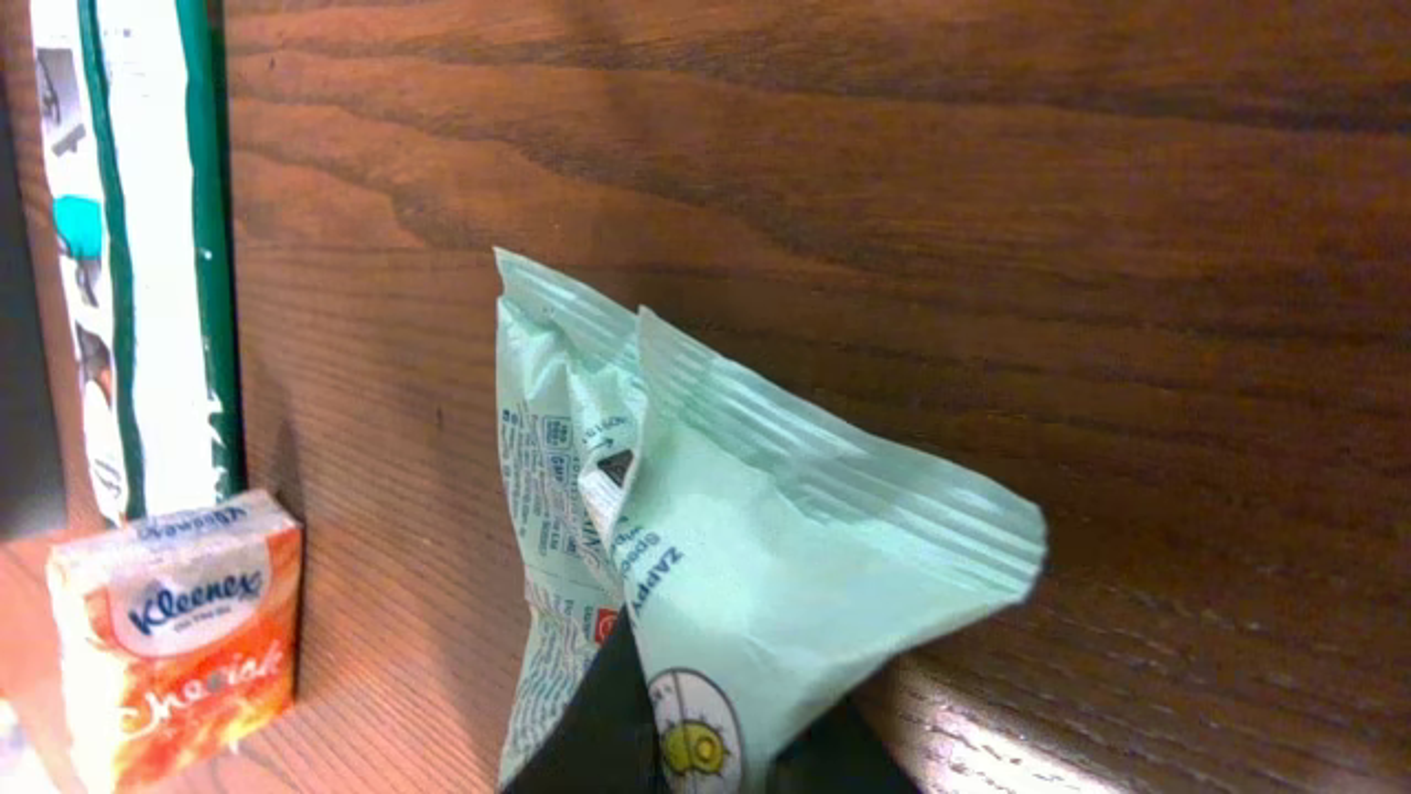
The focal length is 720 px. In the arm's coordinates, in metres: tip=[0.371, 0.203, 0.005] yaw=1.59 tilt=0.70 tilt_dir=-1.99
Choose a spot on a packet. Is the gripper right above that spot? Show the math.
Packet: pixel (173, 587)
Going straight down, the gripper lands at: (765, 611)
Offset right in the image ≈ -0.155 m
Offset up in the image ≈ -0.027 m (as if seen from straight overhead; perspective puts the point's pixel above the landing spot)
Image right, in the arm's axes = (cos(yaw), sin(yaw)) = (cos(1.59), sin(1.59)) = (-0.019, 1.000)
Image up, in the arm's axes = (-sin(yaw), cos(yaw)) = (-1.000, -0.019)
Move = offset right · image right + offset up · image up = -0.155 · (-0.019, 1.000) + (-0.027) · (-1.000, -0.019) = (0.030, -0.154) m
Target = tip + move = (0.371, 0.203) + (0.030, -0.154) = (0.401, 0.049) m
Length of the move = √(0.030² + (-0.154)²) = 0.157 m
Lined up (within 0.02 m)? 0.157 ≥ 0.02, so no
